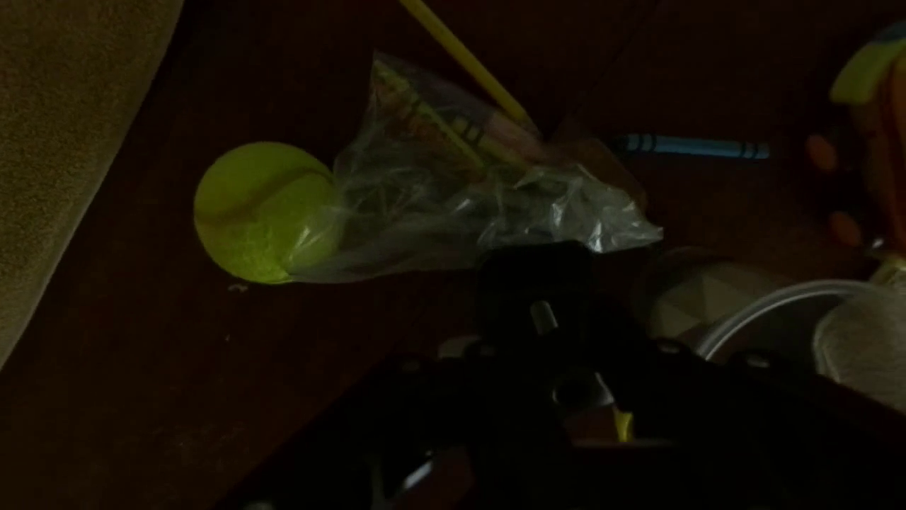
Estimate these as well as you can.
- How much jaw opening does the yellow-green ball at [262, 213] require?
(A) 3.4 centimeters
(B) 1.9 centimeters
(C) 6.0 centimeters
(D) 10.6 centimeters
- C
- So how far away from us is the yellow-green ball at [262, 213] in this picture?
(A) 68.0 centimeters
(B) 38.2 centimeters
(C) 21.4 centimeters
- C
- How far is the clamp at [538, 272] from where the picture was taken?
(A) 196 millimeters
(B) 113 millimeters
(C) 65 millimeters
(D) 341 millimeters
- A
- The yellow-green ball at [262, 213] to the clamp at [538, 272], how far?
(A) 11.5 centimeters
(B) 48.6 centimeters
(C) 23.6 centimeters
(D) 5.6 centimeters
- A
